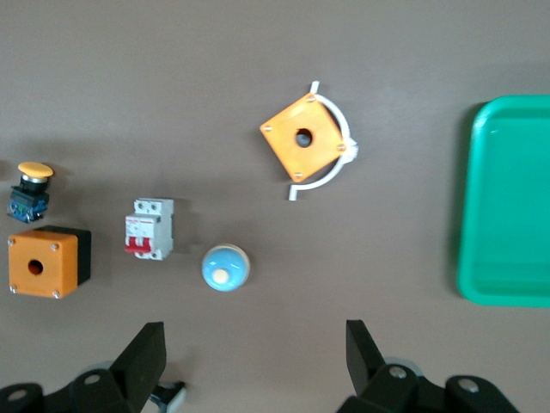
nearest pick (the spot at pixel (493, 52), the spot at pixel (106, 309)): spot at pixel (493, 52)
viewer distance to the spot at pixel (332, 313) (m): 0.476
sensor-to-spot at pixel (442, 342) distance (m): 0.472
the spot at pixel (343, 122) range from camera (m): 0.412
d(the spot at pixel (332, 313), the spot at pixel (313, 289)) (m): 0.045
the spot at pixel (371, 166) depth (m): 0.437
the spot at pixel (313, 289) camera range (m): 0.472
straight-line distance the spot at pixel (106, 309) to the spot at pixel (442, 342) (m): 0.496
